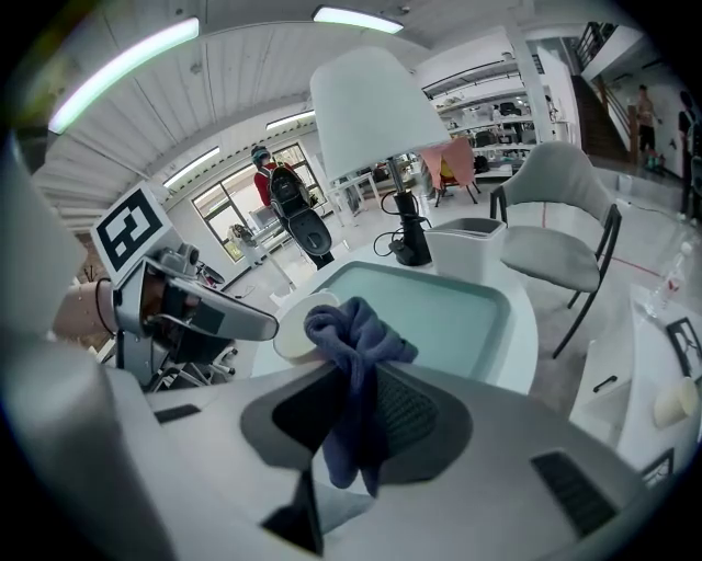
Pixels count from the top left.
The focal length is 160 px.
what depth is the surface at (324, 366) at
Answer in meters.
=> 0.091 meters
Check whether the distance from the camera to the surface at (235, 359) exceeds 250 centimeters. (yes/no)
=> no
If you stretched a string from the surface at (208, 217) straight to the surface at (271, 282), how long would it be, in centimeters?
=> 283.1 centimeters
